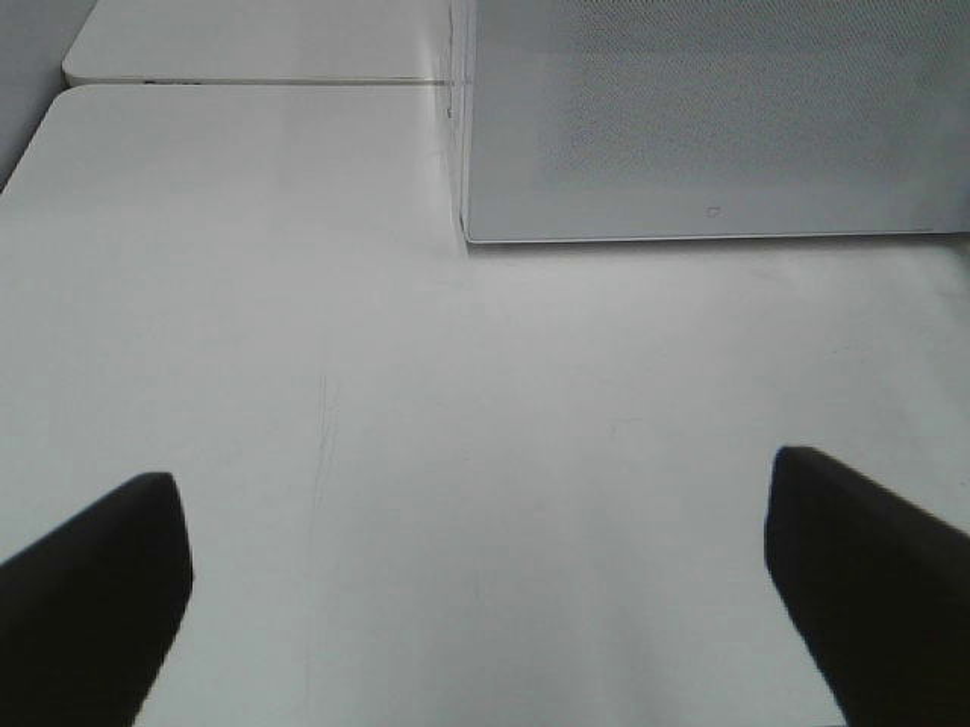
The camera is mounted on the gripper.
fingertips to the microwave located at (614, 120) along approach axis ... 37.2 centimetres
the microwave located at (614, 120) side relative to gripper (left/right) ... Right
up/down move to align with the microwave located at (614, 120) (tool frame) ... Up by 3.0 centimetres
